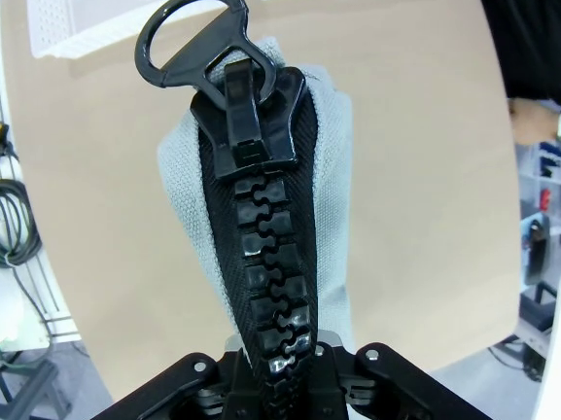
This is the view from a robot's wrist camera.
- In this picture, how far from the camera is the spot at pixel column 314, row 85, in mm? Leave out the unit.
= 96
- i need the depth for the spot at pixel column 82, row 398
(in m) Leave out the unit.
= 1.341
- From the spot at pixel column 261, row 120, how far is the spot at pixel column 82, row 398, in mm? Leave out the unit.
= 1827
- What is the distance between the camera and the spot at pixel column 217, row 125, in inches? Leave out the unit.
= 3.5
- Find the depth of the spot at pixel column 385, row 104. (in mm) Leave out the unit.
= 359
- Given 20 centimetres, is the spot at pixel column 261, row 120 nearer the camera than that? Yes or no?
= yes
